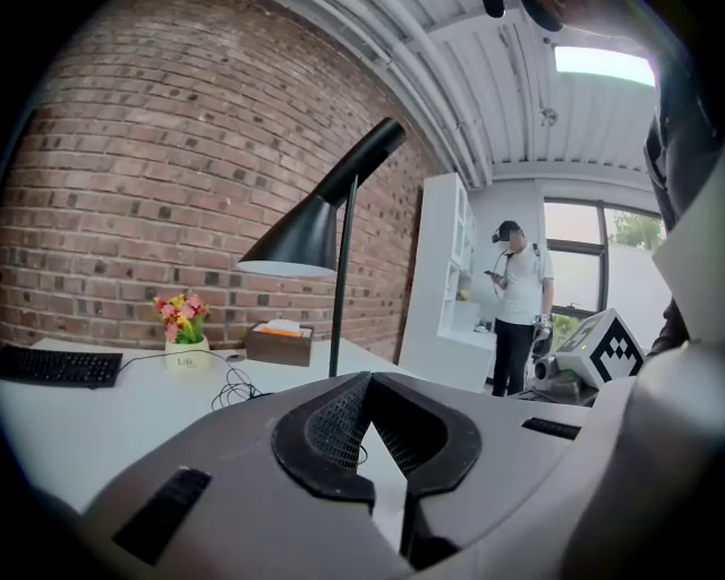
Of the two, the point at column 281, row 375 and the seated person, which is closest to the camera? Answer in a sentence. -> I can't answer that: there isn't a seated person in the photo.
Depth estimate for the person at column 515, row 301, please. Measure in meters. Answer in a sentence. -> The camera is separated from the person at column 515, row 301 by 1.137 metres.
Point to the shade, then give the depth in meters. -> column 297, row 238, 0.187 metres
